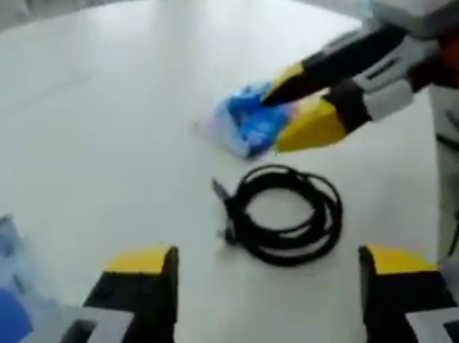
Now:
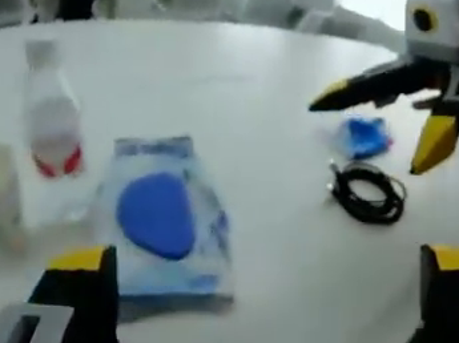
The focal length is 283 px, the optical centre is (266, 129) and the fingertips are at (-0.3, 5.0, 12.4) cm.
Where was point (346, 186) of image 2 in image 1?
[245, 216]
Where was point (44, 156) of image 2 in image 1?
out of view
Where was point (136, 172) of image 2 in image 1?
out of view
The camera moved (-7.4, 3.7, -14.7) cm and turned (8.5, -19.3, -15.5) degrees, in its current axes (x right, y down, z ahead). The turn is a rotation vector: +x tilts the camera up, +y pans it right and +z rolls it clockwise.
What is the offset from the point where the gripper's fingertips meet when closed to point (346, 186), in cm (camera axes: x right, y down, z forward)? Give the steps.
Match in image 1: (245, 216)
Lens distortion: small
Corrected for the turn = (245, 216) rotated by (-8.5, 19.3, 15.5) degrees = (312, 270)
Shift in y = 270 − 186 = 84 px
Pixels from centre = 270 − 129 = 141 px
Depth = (focal length × move down − pixels from centre × move ahead) / shift = (283 × 3.7 − 141 × (-14.7)) / 84 = (1047.1 − (-2072.7)) / 84 = 3119.8 / 84 = 37.1 cm
Right of the camera ≈ 10.9 cm
Down from the camera ≈ 7.8 cm
From the fingertips = (right, down, depth) − fingertips = (10.9, 7.8, 37.1) − (-0.3, 5.0, 12.4) = (11.2, 2.8, 24.7) cm
Is that point where the fingertips would close? no
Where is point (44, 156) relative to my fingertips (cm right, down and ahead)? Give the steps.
Match in image 1: out of view, so can't triangulate
Depth ≈ 17.2 cm
Right of the camera ≈ -17.6 cm
Down from the camera ≈ 2.1 cm
From the fingertips = (right, down, depth) − fingertips = (-17.6, 2.1, 17.2) − (-0.3, 5.0, 12.4) = (-17.3, -2.9, 4.8) cm
Is that point where the fingertips would close? no
